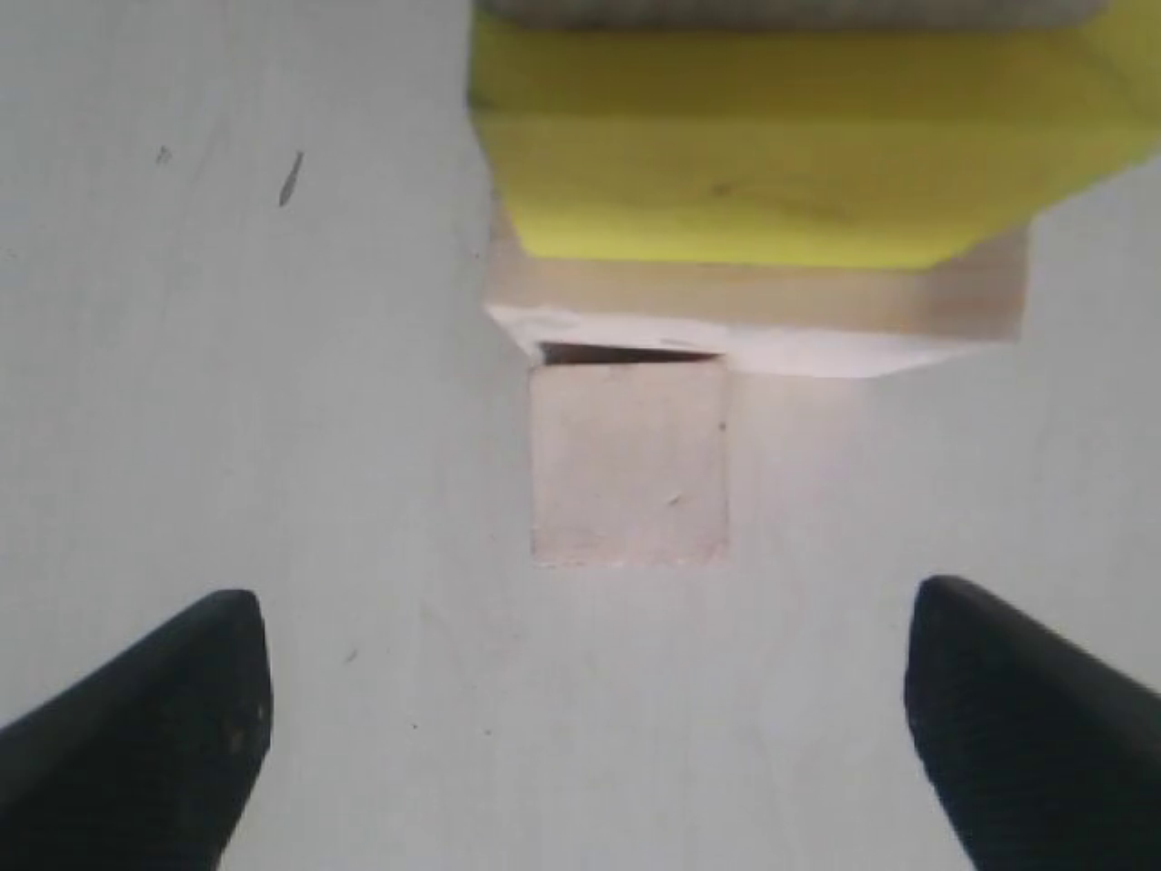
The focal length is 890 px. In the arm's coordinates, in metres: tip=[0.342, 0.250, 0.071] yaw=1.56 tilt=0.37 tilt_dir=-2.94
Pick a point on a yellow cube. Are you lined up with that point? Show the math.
Yellow cube: pixel (791, 149)
Spot straight below the gripper: (602, 571)
Offset right in the picture ≈ 0.019 m
Offset up in the picture ≈ 0.056 m
Picture right, in the arm's axes = (cos(yaw), sin(yaw)) = (cos(1.56), sin(1.56)) = (0.011, 1.000)
Picture up, in the arm's axes = (-sin(yaw), cos(yaw)) = (-1.000, 0.011)
Move = offset right × picture right + offset up × picture up = 0.019 × (0.011, 1.000) + 0.056 × (-1.000, 0.011) = (-0.056, 0.020) m
Goal = tip + move = (0.342, 0.250) + (-0.056, 0.020) = (0.286, 0.270) m
Distance to move = √((-0.056)² + 0.020²) = 0.059 m
Lined up (within 0.02 m)? 0.059 ≥ 0.02, so no
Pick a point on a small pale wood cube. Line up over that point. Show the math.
Small pale wood cube: pixel (626, 434)
Spot straight below the gripper: (602, 571)
Offset right in the picture ≈ 0.005 m
Offset up in the picture ≈ 0.027 m
Picture right, in the arm's axes = (cos(yaw), sin(yaw)) = (cos(1.56), sin(1.56)) = (0.011, 1.000)
Picture up, in the arm's axes = (-sin(yaw), cos(yaw)) = (-1.000, 0.011)
Move = offset right × picture right + offset up × picture up = 0.005 × (0.011, 1.000) + 0.027 × (-1.000, 0.011) = (-0.027, 0.005) m
Goal = tip + move = (0.342, 0.250) + (-0.027, 0.005) = (0.315, 0.255) m
Distance to move = √((-0.027)² + 0.005²) = 0.027 m
Lined up already (within 0.02 m)? 0.027 ≥ 0.02, so no
